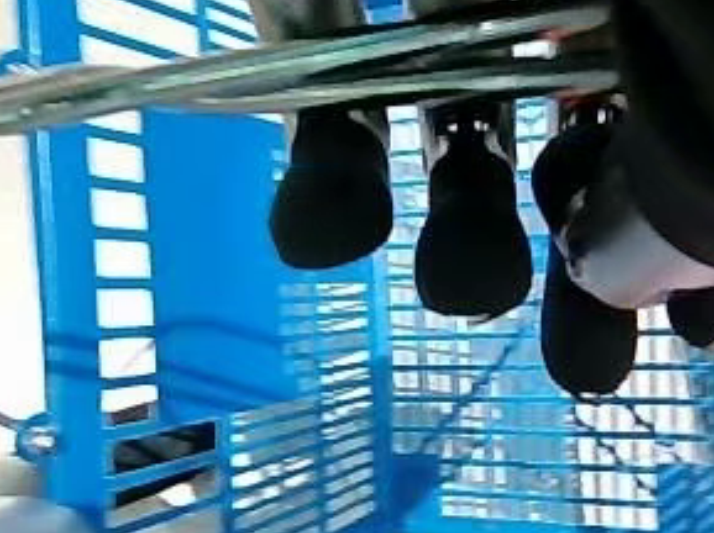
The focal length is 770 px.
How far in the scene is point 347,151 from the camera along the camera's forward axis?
12.9 cm

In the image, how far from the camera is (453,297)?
0.13m

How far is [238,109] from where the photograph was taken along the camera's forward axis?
125 mm

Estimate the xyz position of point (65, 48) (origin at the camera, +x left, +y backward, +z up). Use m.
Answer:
(0.083, -0.247, 0.063)

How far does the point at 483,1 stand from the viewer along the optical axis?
0.345 feet

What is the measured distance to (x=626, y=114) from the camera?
75 millimetres

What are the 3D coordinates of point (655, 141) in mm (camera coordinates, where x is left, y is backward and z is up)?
(-28, -70, 12)

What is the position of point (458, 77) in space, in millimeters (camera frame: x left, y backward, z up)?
(-15, -111, 27)

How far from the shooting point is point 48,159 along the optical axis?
0.814ft

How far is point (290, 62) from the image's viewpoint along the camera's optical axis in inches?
4.46

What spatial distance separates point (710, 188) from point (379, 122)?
79 millimetres

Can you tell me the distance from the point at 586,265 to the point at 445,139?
4.2cm

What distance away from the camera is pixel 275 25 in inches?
4.59

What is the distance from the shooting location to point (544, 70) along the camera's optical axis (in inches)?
4.20

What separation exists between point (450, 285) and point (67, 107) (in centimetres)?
6.4
